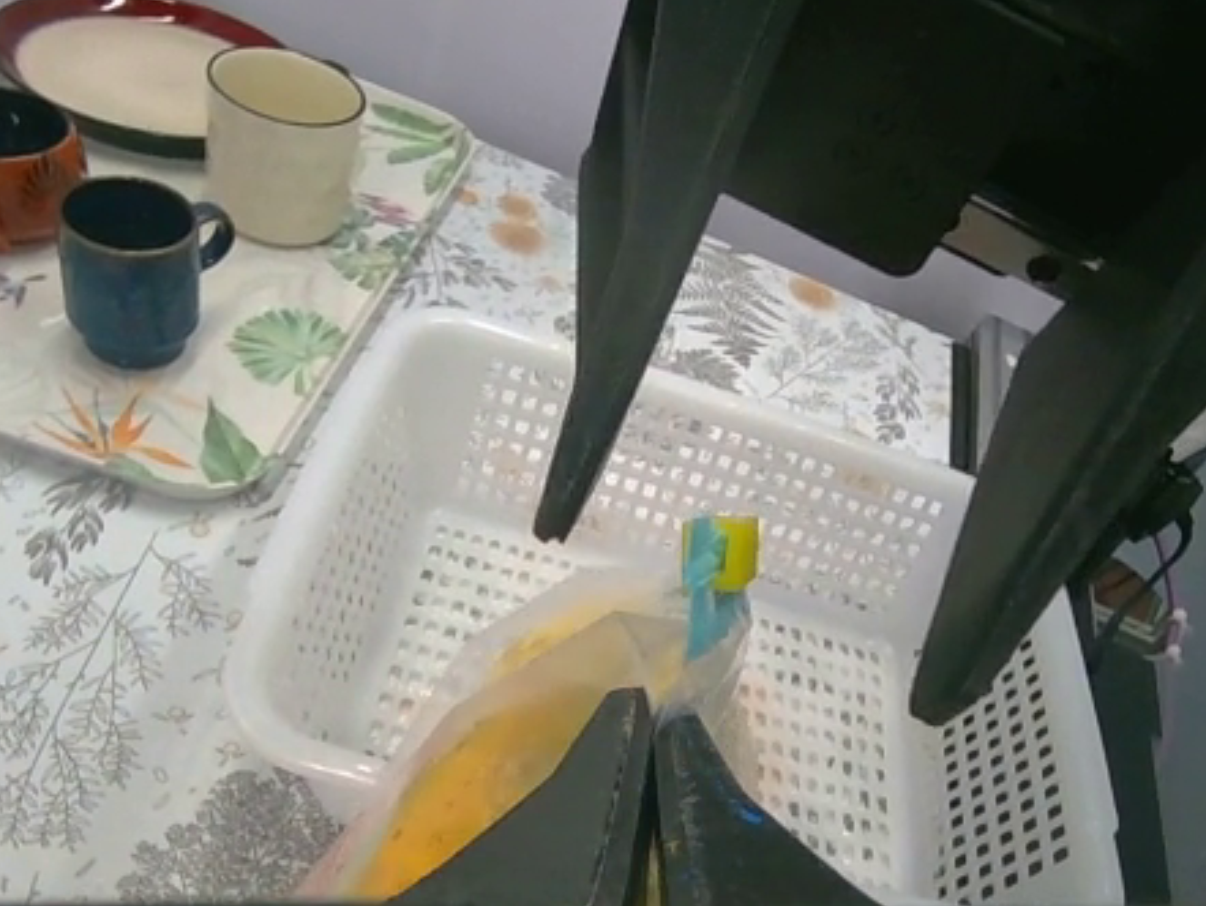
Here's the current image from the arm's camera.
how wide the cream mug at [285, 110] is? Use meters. roughly 0.085 meters
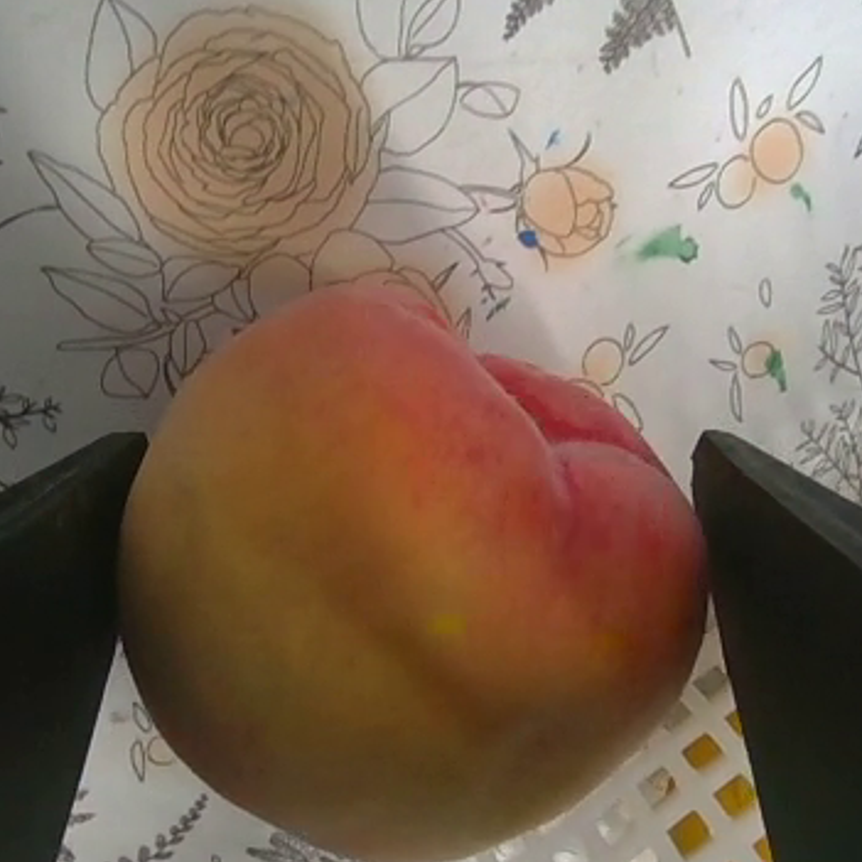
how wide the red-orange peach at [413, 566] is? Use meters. roughly 0.069 meters
